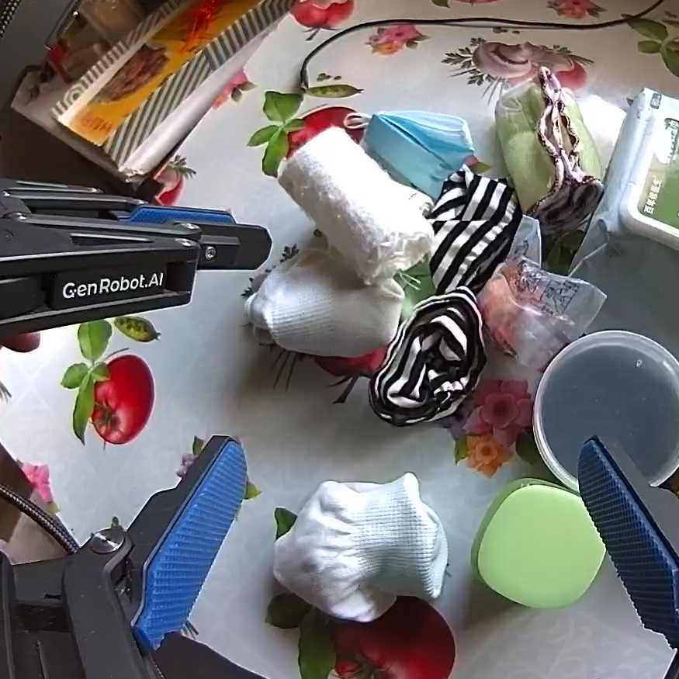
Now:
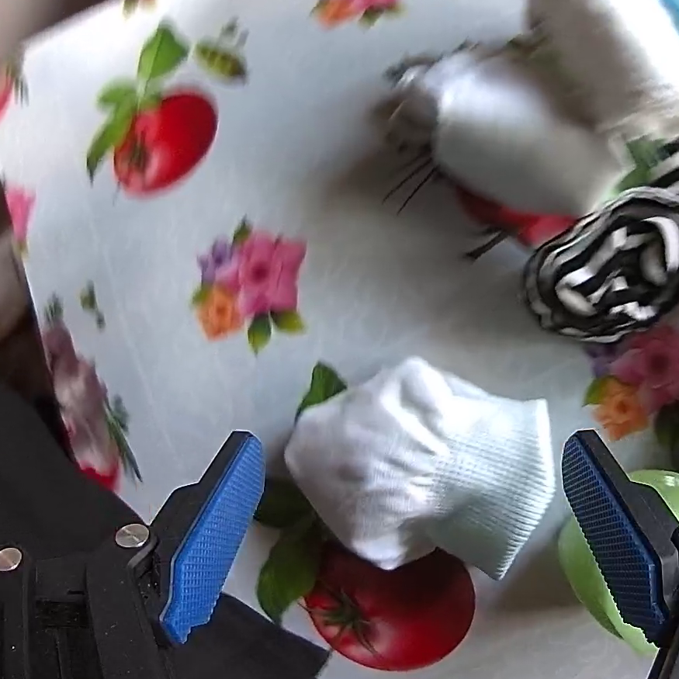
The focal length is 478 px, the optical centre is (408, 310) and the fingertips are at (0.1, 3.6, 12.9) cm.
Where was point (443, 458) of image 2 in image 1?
[355, 533]
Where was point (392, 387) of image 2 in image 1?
[314, 504]
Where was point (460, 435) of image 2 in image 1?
[360, 516]
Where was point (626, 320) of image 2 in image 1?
[445, 395]
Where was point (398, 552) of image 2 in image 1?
[367, 607]
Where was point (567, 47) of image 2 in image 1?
[329, 234]
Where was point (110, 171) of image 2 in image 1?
[93, 431]
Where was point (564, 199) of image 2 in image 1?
[372, 339]
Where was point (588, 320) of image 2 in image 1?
[420, 408]
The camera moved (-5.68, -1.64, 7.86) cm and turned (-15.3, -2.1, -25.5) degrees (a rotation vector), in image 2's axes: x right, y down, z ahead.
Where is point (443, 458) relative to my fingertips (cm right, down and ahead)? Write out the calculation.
Match in image 1: (355, 533)
Lens distortion: too large to triangulate
Depth ≈ 14.1 cm
Right of the camera ≈ 1.1 cm
Down from the camera ≈ 4.5 cm
From the fingertips = (right, down, depth) − fingertips = (1.1, 4.5, 14.1) − (0.1, 3.6, 12.9) = (1.0, 0.9, 1.2) cm
Between the fingers? maybe
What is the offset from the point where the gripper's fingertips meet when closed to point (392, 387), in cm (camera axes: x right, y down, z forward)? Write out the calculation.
Match in image 1: (314, 504)
Lens distortion: too large to triangulate
Depth ≈ 15.7 cm
Right of the camera = (x − centre x) × depth ÷ focal length = (392 − 408) × 15.7 ÷ 478 = -0.5 cm
Down from the camera = (y − centre y) × depth ÷ focal length = (387 − 310) × 15.7 ÷ 478 = 2.5 cm
From the fingertips = (right, down, depth) − fingertips = (-0.5, 2.5, 15.7) − (0.1, 3.6, 12.9) = (-0.6, -1.1, 2.8) cm
Between the fingers? no
